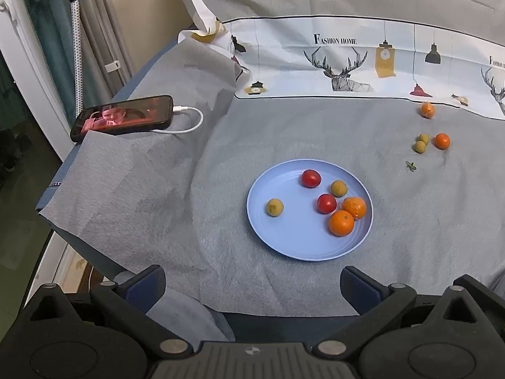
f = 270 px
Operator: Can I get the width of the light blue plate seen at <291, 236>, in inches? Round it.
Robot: 8
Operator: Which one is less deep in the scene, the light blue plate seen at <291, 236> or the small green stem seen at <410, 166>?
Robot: light blue plate
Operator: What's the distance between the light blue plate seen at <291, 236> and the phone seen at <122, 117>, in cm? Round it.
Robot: 31
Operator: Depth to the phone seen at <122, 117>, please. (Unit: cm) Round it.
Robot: 35
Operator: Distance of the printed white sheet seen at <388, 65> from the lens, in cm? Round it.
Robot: 66
